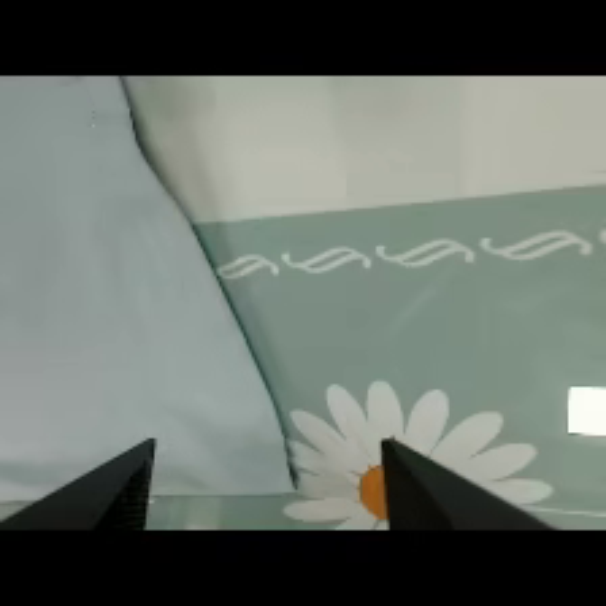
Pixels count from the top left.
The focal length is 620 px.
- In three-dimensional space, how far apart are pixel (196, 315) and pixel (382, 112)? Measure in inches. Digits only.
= 4.4
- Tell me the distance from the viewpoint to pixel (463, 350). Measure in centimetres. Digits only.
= 22.9
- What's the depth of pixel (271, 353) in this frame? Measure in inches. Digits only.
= 10.2
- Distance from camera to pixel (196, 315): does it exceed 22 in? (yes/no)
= No
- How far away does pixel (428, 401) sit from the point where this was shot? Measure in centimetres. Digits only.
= 24.5
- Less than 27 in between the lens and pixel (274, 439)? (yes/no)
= Yes
